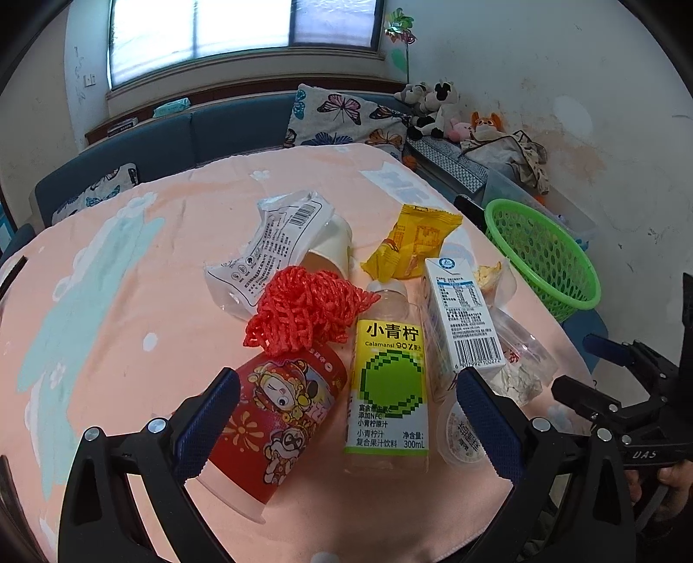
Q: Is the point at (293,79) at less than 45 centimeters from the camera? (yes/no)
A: no
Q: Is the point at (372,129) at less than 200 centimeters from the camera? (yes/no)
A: yes
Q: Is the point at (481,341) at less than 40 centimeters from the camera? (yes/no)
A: yes
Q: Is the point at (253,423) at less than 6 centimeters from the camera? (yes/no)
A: no
